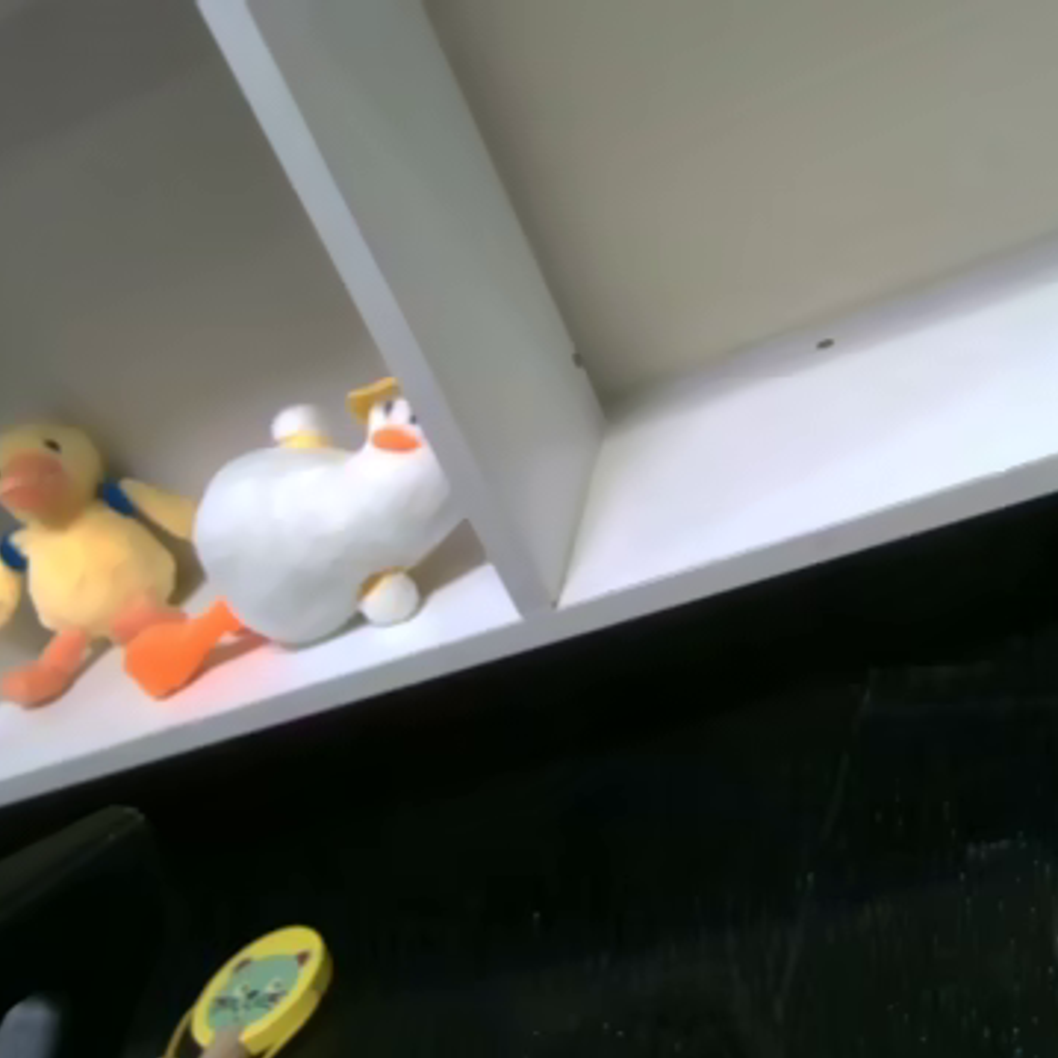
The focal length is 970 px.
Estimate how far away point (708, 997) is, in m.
0.286
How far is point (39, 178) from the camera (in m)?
0.429
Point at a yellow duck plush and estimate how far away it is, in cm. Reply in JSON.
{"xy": [81, 555], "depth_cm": 45.6}
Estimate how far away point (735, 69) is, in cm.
42.1
